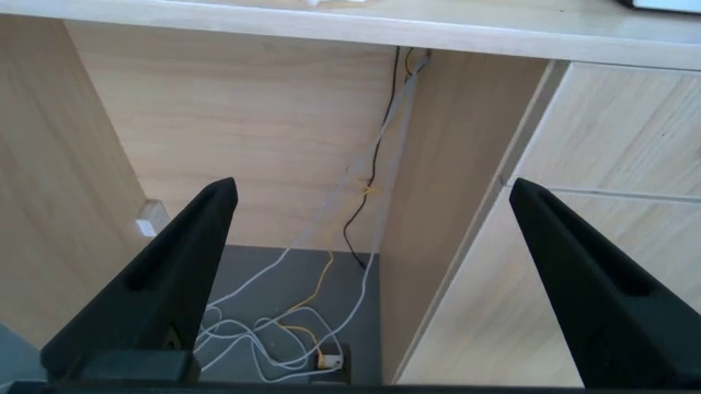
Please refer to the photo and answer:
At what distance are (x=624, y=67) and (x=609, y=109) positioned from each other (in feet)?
0.122

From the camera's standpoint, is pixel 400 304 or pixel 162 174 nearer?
pixel 400 304

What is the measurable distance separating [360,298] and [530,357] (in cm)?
61.2

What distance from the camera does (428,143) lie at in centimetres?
70.5

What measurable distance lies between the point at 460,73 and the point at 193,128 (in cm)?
71.7

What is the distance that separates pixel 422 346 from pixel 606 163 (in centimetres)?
46.2

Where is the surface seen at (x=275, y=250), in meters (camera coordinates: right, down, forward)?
(-0.267, 0.128, 1.319)

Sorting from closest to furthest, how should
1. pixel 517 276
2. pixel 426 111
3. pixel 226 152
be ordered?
pixel 517 276, pixel 426 111, pixel 226 152

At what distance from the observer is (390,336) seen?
1.000 meters

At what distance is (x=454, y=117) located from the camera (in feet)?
1.867

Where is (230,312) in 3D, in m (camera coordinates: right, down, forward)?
(-0.378, 0.309, 1.177)

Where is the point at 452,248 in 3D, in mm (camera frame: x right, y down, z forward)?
(146, 50, 533)

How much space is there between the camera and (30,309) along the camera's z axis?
2.595 feet

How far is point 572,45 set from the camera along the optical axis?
259 millimetres

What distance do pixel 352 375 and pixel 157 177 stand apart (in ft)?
2.688

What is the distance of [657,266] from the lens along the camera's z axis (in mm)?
464

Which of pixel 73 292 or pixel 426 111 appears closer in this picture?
pixel 426 111

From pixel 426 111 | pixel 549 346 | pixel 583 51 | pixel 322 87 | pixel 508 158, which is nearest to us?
pixel 583 51

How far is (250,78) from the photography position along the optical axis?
86.8 cm

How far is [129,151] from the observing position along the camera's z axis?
1039mm

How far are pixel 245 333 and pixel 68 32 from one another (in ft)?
2.893

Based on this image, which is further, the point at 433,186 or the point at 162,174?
the point at 162,174

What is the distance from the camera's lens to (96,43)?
823mm
